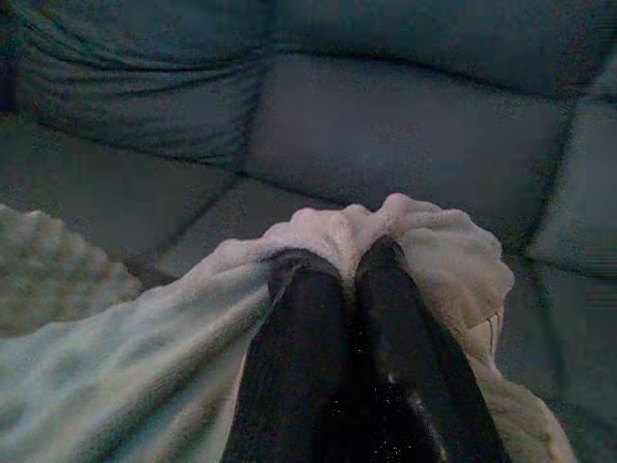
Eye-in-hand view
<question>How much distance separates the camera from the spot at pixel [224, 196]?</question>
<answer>Roughly 64.9 cm</answer>
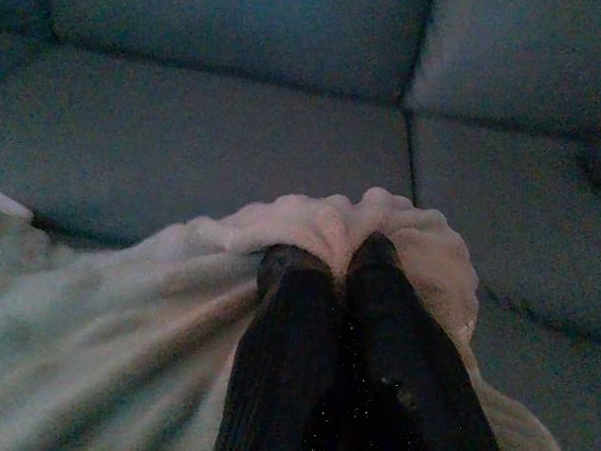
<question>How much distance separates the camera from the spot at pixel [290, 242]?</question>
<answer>Roughly 9.2 cm</answer>
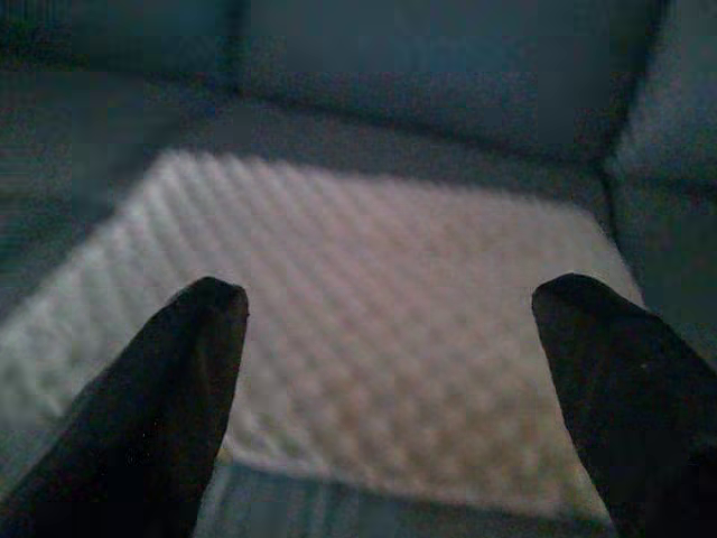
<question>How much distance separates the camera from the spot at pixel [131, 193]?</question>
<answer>Roughly 43.5 cm</answer>
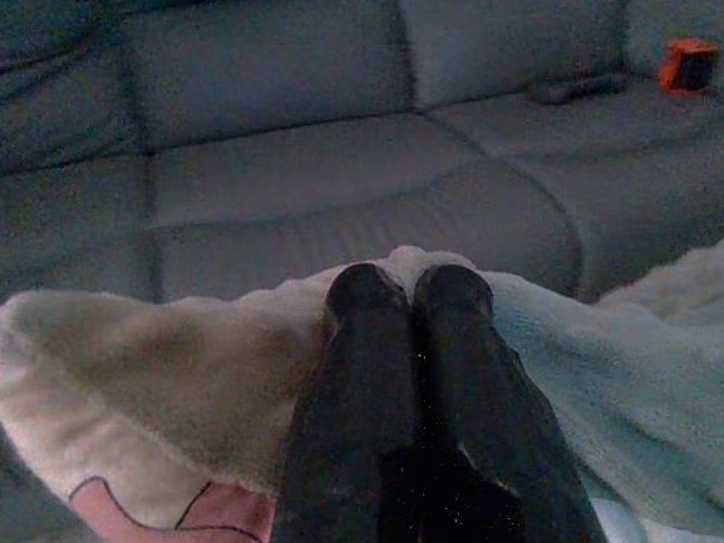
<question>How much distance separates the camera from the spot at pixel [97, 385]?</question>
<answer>Roughly 7.5 cm</answer>
